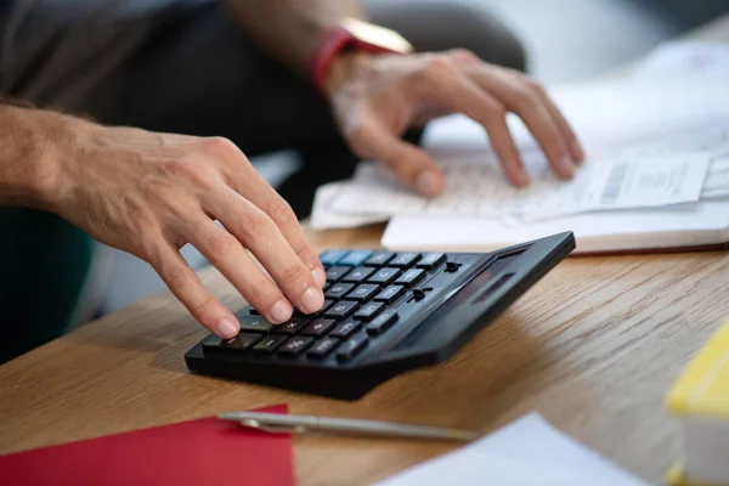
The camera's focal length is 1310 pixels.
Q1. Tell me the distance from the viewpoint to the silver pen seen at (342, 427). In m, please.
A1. 0.601 meters

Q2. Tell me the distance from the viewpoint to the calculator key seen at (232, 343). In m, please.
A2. 0.678 meters

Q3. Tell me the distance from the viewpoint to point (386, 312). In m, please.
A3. 0.656 meters

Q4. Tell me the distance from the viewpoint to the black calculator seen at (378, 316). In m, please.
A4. 0.653 meters

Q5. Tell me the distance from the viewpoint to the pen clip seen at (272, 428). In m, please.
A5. 0.616 meters

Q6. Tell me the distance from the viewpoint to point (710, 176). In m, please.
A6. 0.781 meters

